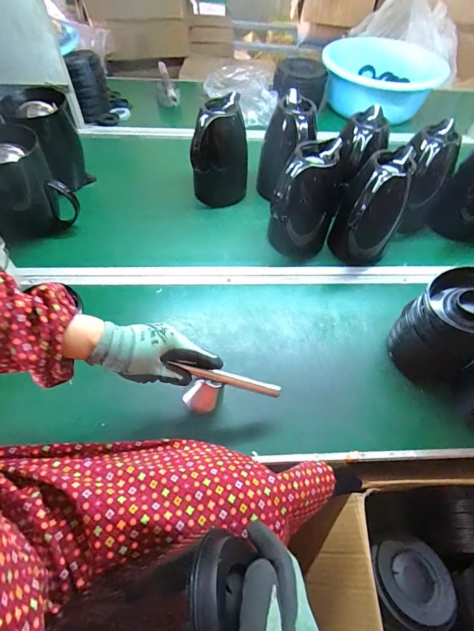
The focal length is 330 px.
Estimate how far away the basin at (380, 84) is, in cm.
108.4
